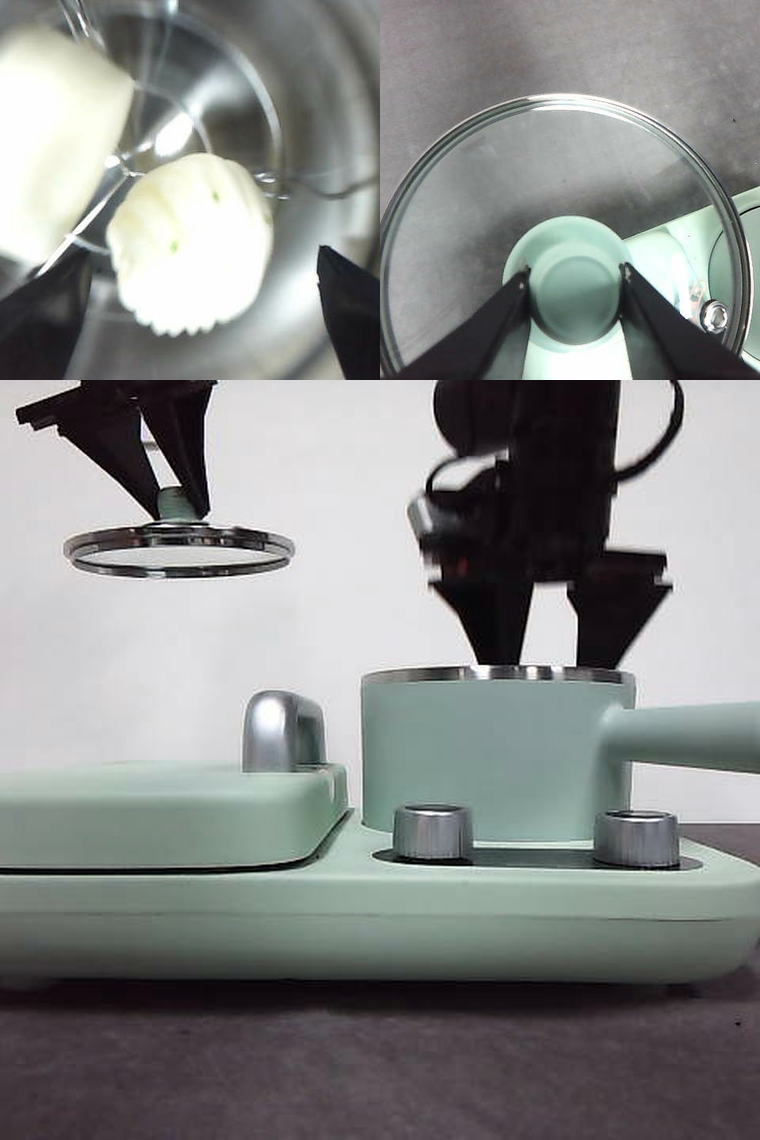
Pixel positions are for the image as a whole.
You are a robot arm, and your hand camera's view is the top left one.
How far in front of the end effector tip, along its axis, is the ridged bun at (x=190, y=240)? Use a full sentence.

Depth-wise, along the approach, the ridged bun at (x=190, y=240) lies in front of the fingers by 0.7 centimetres.

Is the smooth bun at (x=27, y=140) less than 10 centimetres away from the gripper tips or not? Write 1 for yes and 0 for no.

1

